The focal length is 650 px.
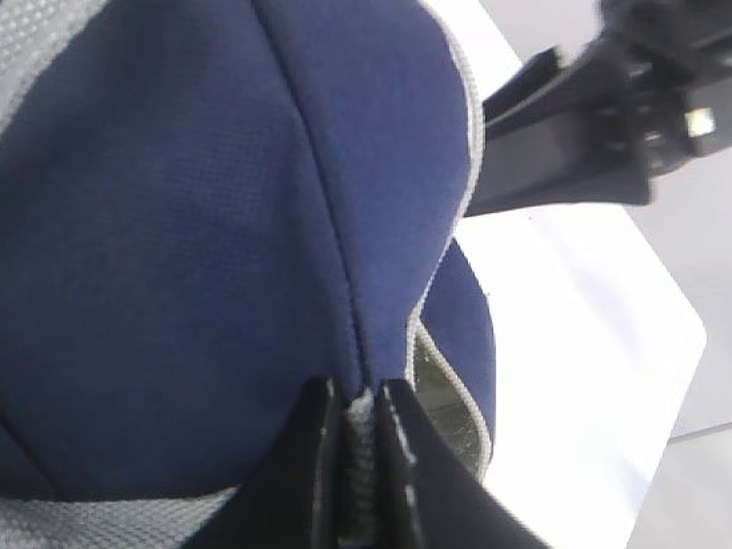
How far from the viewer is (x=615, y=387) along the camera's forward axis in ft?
2.012

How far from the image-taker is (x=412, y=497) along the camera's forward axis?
79 millimetres

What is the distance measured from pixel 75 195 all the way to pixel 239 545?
68 millimetres

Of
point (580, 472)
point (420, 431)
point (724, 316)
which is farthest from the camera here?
point (724, 316)

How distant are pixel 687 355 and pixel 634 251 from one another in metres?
0.127

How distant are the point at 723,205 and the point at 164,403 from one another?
0.894 metres

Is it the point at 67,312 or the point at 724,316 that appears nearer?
the point at 67,312

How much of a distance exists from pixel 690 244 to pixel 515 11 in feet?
1.330

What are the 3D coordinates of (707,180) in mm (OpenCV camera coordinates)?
(439, -121, 862)

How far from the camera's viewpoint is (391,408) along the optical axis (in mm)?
102

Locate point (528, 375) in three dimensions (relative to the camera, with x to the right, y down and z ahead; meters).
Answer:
(0.130, 0.081, 0.535)

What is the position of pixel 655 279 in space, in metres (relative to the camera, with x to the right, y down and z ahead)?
(0.332, 0.005, 0.771)

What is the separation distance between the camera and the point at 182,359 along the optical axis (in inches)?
4.51

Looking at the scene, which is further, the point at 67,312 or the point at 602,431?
the point at 602,431

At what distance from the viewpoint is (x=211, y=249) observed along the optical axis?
11.0 cm

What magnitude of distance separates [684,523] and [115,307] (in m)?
1.066

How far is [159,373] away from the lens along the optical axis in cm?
11.5

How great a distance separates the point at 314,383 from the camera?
4.47 inches

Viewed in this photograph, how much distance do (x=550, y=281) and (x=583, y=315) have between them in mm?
49

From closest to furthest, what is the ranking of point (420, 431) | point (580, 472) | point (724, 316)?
point (420, 431), point (580, 472), point (724, 316)

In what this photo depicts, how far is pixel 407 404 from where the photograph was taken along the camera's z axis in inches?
4.21

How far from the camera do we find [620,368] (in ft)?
2.080
